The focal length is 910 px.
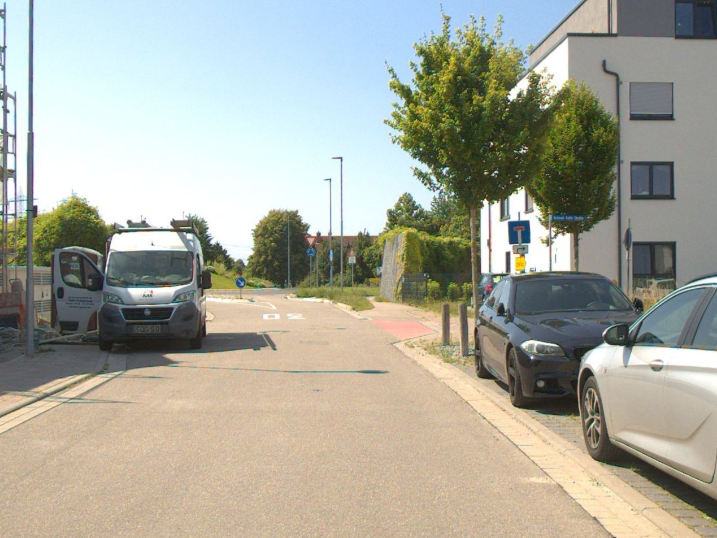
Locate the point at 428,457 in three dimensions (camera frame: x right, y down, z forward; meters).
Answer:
(0.58, 1.50, 7.61)

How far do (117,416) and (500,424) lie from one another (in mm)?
4014

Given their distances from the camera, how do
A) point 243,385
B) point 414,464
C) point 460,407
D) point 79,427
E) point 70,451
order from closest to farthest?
point 414,464, point 70,451, point 79,427, point 460,407, point 243,385

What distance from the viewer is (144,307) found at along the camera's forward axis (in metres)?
18.1

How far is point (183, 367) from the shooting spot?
14.9 metres

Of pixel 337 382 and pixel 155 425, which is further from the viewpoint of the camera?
pixel 337 382

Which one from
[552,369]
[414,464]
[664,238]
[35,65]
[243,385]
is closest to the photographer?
[414,464]

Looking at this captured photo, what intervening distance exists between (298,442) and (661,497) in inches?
134

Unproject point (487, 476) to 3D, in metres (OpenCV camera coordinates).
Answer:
(0.98, 1.50, 6.92)

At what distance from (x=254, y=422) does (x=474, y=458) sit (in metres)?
2.66

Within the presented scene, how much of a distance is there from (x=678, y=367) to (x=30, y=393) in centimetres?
821

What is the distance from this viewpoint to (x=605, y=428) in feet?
23.6

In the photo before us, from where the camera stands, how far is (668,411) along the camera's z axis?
5.93 m

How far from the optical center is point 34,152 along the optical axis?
16.3 meters

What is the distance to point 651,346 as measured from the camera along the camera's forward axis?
21.5ft

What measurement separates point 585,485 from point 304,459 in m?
2.26

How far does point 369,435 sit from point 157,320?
403 inches

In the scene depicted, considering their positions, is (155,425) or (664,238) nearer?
(155,425)

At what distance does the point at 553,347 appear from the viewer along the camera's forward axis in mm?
9852

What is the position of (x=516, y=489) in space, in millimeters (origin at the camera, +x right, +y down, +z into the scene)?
(1124, 1493, 6472)

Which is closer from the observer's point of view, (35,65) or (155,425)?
(155,425)

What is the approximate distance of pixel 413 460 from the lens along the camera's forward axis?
7.51 m

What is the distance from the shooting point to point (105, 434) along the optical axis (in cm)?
868
